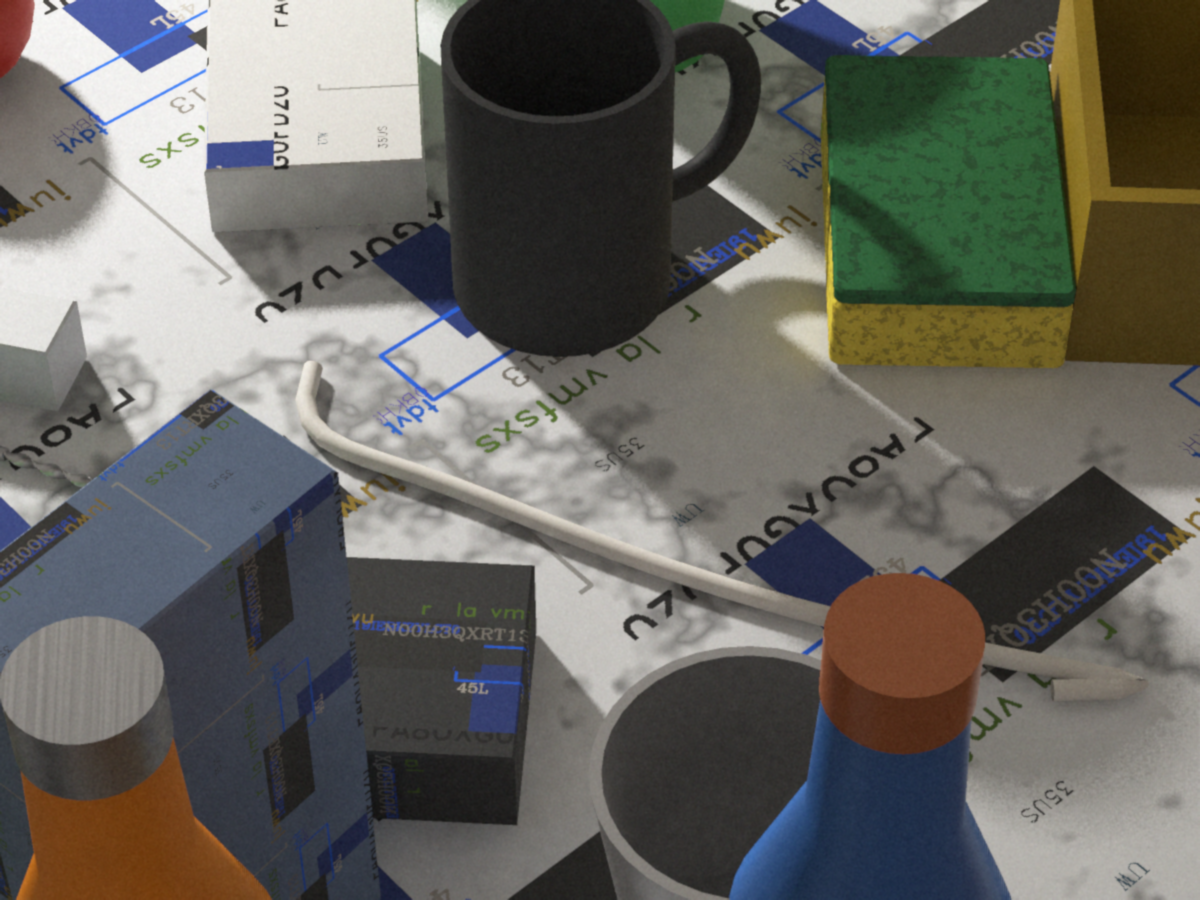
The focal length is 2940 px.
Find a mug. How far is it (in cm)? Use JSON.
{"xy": [578, 182], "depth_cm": 86.8}
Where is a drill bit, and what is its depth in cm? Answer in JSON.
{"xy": [43, 468], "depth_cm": 88.5}
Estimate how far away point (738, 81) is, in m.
0.919
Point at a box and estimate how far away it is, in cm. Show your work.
Position in the image: (313, 114)
Opposite edges: (205, 116), (421, 105)
Apparent size = √((421 - 205)² + (116 - 105)²) = 216 px
Physical size ≈ 7.0 cm
Distance = focal length · physical size / apparent size = 2940 · 7.0 / 216 = 95.3 cm
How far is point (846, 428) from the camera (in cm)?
90.0
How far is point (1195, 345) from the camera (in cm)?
91.1
